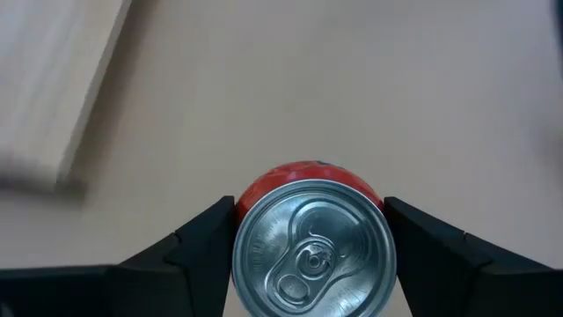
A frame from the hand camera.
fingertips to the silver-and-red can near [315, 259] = 0.02 meters
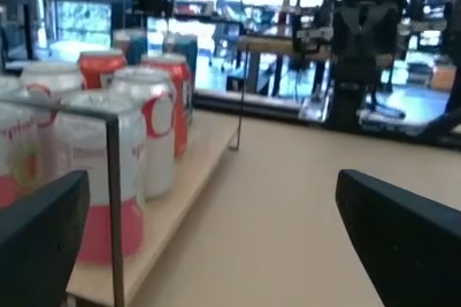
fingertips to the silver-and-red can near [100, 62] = 0.36 meters
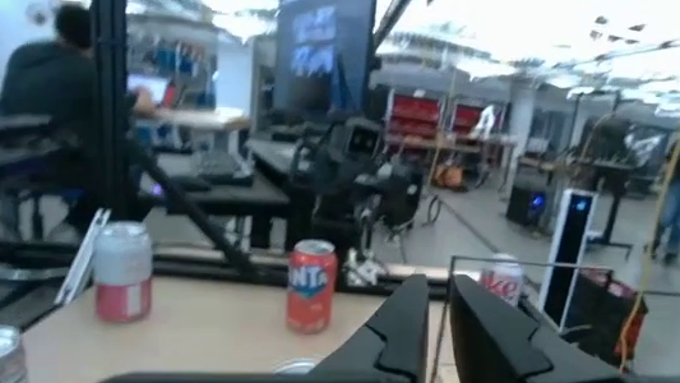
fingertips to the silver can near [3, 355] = 0.32 meters
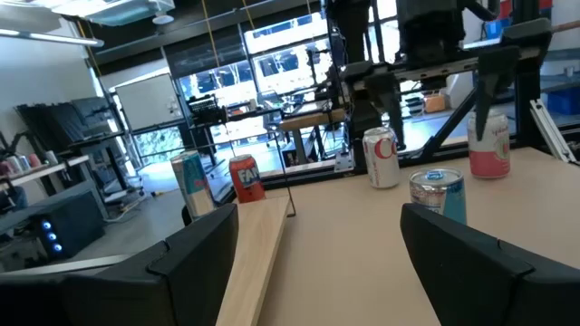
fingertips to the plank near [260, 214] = 0.45 meters
